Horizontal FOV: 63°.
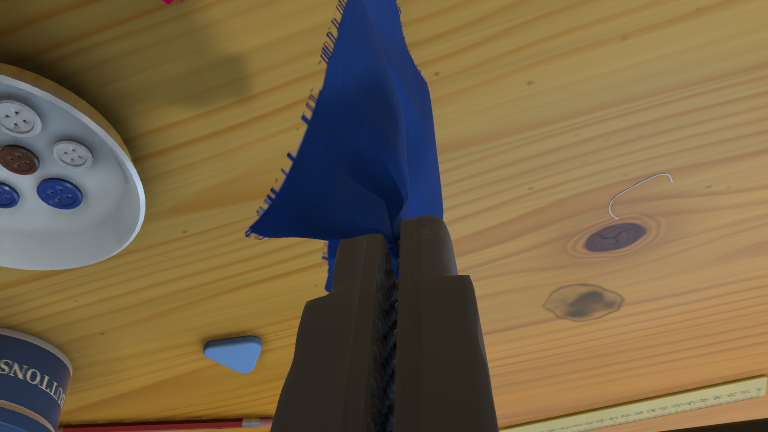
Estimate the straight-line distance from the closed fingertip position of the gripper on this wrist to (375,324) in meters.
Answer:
0.040

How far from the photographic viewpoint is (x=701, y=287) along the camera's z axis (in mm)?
387

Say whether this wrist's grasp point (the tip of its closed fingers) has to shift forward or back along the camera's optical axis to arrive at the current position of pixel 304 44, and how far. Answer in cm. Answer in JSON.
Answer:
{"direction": "forward", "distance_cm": 9.9}

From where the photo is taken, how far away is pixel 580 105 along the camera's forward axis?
0.917 ft

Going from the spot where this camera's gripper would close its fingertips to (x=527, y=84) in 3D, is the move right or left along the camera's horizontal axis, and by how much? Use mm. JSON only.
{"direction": "right", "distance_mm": 58}

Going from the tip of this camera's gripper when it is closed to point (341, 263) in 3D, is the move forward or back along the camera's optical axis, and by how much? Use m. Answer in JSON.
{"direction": "back", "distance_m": 0.018}

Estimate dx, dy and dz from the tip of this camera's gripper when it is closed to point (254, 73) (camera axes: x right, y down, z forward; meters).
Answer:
(-0.057, -0.069, 0.108)

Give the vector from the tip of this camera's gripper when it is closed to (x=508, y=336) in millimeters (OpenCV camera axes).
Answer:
(79, 70, 267)

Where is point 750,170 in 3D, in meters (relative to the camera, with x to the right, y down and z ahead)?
(0.182, -0.023, 0.314)

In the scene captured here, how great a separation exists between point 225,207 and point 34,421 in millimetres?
180

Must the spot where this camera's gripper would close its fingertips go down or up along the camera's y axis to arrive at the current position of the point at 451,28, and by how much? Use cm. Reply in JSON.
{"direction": "up", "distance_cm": 8.4}

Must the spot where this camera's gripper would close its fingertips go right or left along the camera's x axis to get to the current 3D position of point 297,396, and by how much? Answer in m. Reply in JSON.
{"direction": "left", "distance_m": 0.017}

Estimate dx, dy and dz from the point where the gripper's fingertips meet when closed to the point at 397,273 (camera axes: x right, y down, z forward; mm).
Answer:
(0, 5, 15)

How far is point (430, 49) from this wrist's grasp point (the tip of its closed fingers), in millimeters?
130

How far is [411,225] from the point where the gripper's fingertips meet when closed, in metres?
0.012

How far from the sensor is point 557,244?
13.80 inches

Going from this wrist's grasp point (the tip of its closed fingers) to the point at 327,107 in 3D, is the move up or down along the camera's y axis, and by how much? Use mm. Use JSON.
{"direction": "up", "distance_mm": 29}

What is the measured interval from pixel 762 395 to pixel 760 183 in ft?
0.838

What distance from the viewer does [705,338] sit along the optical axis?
0.432 meters

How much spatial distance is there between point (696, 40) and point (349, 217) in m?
0.204
